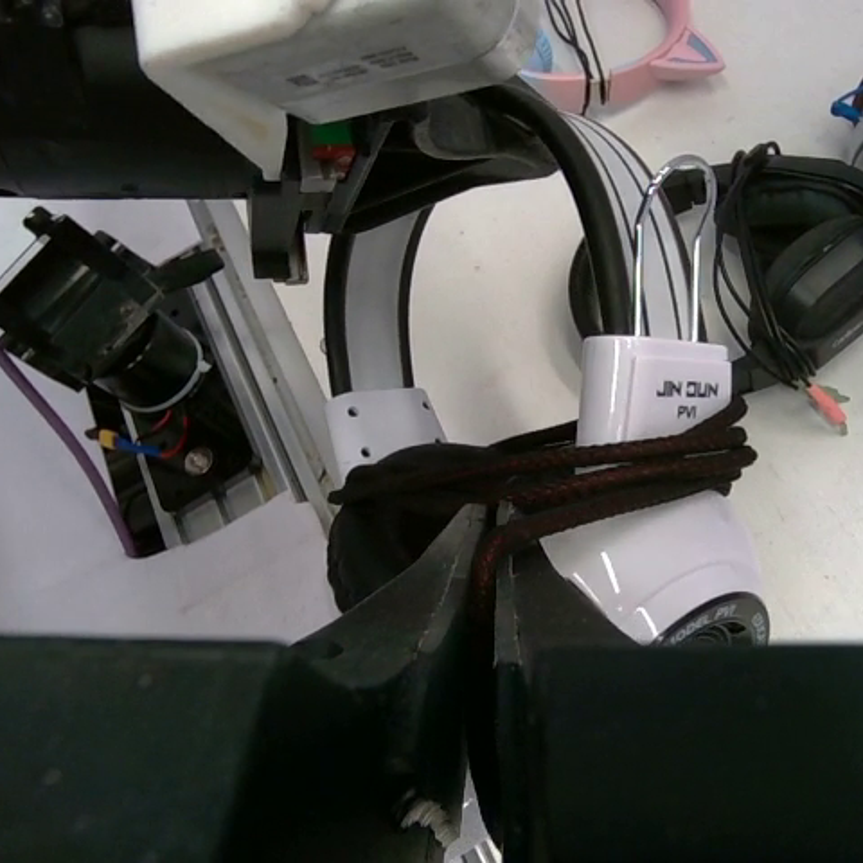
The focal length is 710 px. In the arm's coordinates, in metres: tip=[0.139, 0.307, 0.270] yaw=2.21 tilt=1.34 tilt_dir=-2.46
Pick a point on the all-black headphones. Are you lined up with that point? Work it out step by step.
All-black headphones: at (815, 225)
Going straight down, the gripper lands at: (597, 676)
Gap right in the picture: about 0.132 m
Gap up in the picture: about 0.220 m
Picture right, in the arm's axes = (cos(yaw), sin(yaw)) = (cos(2.21), sin(2.21)) = (-0.597, 0.803)
Picture up, in the arm's axes = (-sin(yaw), cos(yaw)) = (-0.803, -0.597)
Move = gap right * picture right + gap up * picture up = 0.132 * (-0.597, 0.803) + 0.220 * (-0.803, -0.597) = (-0.255, -0.025) m
Target = tip + move = (0.139, 0.307) + (-0.255, -0.025) = (-0.116, 0.282) m
Length of the move = sqrt((-0.255)^2 + (-0.025)^2) = 0.256 m
Lined up (within 0.02 m)? 0.256 >= 0.02, so no
